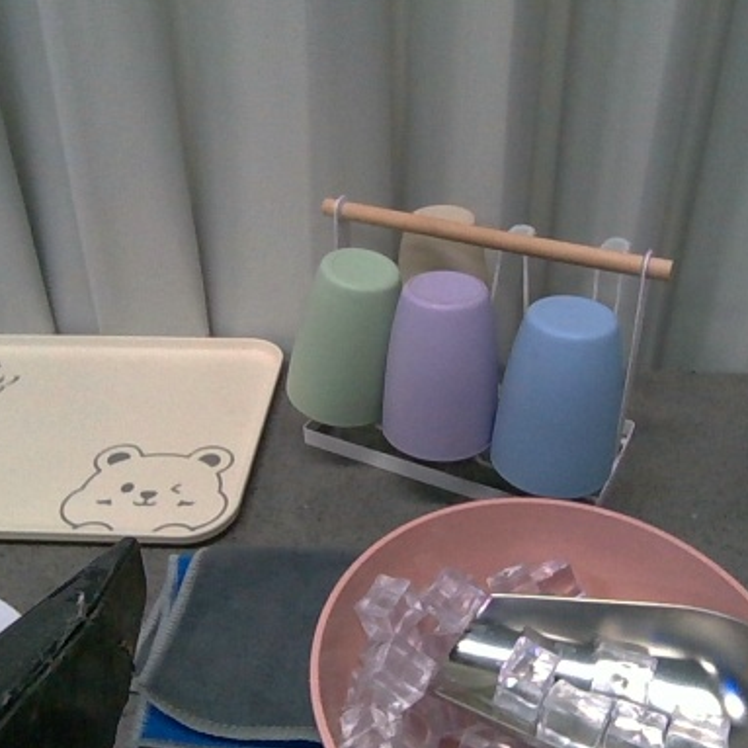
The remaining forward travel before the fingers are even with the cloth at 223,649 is 0.222m.
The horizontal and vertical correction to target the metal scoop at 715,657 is 0.126m right and 0.182m down.
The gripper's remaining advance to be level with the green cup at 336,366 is 0.379m.
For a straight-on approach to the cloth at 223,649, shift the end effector 0.097m left and 0.271m down.
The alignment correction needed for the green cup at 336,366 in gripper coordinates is 0.040m left and 0.179m down.
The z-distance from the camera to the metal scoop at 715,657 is 0.312m.
